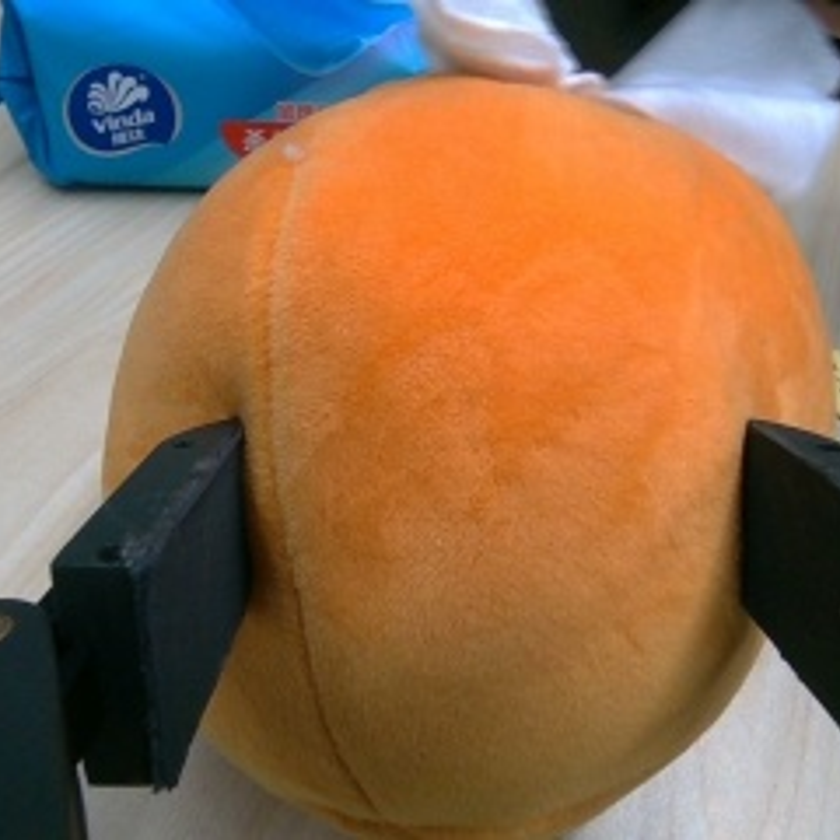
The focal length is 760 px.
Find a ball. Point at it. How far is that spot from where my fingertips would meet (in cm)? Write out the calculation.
Where the fingertips would meet: pixel (491, 470), depth: about 11.4 cm
Ball: pixel (474, 435), depth: about 7.8 cm
Ahead = object depth - fingertip depth = 7.8 - 11.4 = -3.6 cm
Right of the fingertips: about -0.5 cm
Down from the fingertips: about -0.6 cm
Straight-line distance = sqrt(ahead^2 + right^2 + down^2) = sqrt((-3.6)^2 + (-0.5)^2 + (-0.6)^2) = 3.7 cm
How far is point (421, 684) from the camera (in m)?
0.076
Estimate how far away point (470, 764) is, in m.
0.077
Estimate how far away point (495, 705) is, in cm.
7.6
